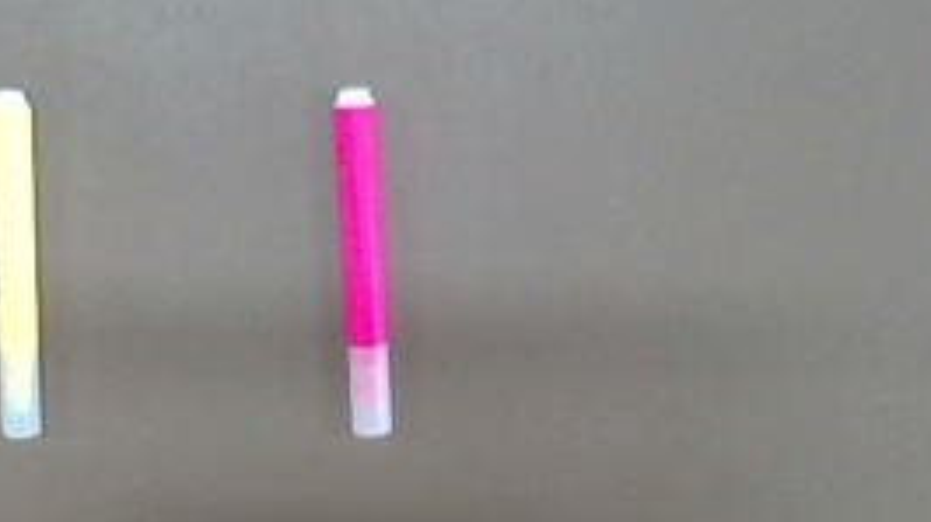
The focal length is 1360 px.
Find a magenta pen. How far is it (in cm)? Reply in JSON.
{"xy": [362, 268], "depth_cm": 52.2}
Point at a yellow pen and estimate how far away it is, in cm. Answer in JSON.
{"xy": [15, 268], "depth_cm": 51.8}
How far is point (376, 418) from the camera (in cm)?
53.3
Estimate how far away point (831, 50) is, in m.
0.509
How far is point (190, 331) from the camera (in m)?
0.531
